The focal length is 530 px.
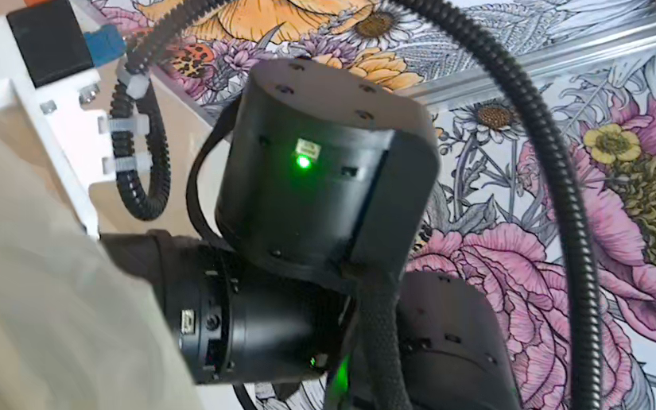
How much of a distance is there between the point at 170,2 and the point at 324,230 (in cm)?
57.5

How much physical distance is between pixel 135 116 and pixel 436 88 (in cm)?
82.3

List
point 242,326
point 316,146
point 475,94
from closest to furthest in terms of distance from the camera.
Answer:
point 316,146, point 242,326, point 475,94

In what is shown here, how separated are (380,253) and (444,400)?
50mm

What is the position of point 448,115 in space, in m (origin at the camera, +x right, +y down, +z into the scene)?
(0.188, -0.147, 0.989)

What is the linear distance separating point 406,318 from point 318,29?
0.619 m

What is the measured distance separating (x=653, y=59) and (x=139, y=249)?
927 millimetres

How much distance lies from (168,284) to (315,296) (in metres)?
0.060

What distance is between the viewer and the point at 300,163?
0.577 ft

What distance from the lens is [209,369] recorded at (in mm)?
209

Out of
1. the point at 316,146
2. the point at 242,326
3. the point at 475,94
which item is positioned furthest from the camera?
the point at 475,94

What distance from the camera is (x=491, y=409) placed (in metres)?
0.208

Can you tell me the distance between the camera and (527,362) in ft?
2.848

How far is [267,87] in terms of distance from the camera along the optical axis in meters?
0.175

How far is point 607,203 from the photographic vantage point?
0.894 m

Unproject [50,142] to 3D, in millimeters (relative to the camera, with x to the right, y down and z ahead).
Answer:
(-102, -21, 180)

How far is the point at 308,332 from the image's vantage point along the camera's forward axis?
22.3cm

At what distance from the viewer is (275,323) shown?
21.5 cm

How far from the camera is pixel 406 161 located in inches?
7.17

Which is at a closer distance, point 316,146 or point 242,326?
point 316,146

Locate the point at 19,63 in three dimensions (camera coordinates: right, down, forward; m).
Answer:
(-0.112, -0.048, 0.172)
